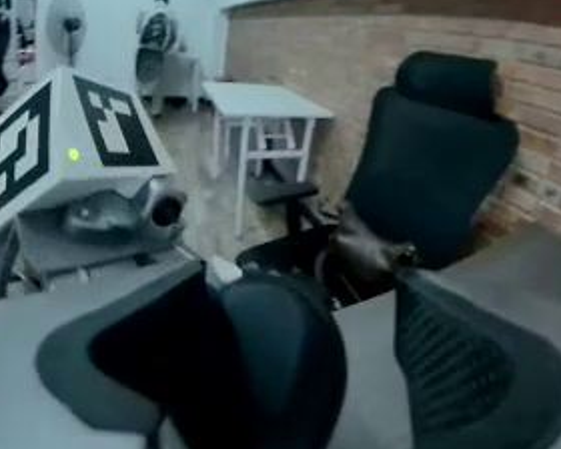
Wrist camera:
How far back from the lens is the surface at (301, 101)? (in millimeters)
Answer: 1666 millimeters
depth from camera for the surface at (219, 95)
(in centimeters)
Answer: 157.0 centimeters
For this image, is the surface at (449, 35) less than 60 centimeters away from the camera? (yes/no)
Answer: no
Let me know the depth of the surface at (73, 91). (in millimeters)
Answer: 118 millimeters
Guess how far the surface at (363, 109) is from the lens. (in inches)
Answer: 50.3 inches
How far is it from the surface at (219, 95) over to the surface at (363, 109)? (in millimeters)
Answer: 820 millimeters
